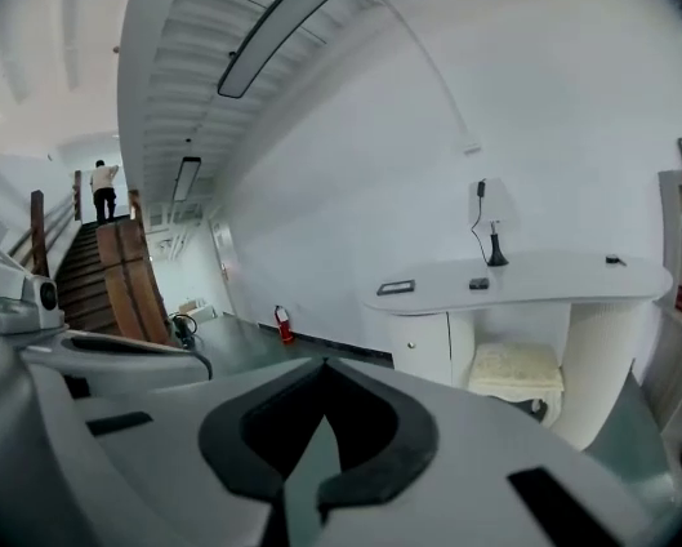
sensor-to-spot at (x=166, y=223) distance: 3.3 m.
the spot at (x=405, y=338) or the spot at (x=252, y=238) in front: The spot at (x=405, y=338).
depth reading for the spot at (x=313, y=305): 1.9 m.
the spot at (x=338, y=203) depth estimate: 1.4 m.
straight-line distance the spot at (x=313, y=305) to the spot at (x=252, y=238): 1.3 m.
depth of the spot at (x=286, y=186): 1.7 m.
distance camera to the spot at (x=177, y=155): 1.8 m.
